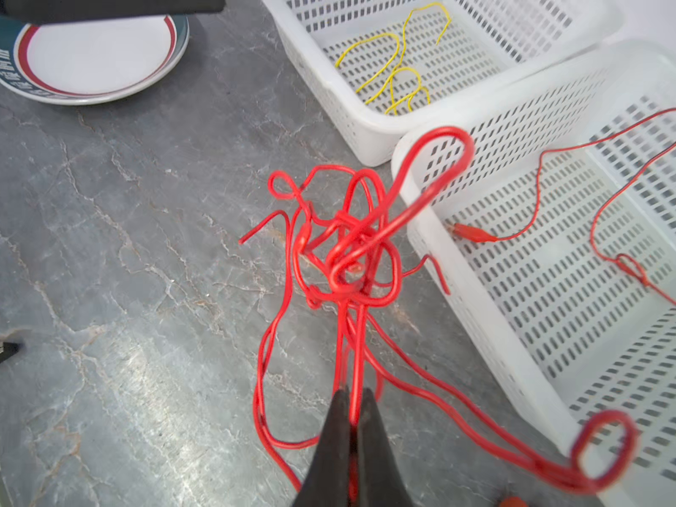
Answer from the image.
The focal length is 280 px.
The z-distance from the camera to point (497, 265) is 28 cm.
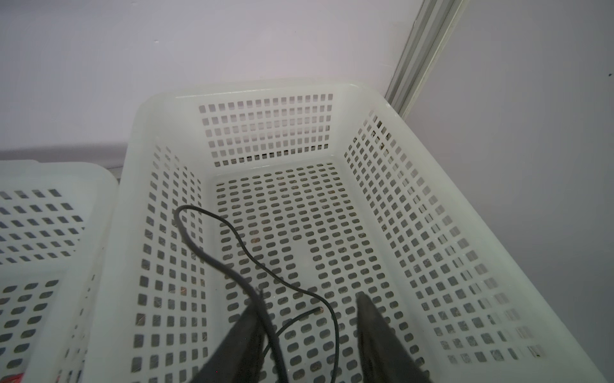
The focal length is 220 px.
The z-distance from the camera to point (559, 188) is 22 cm.
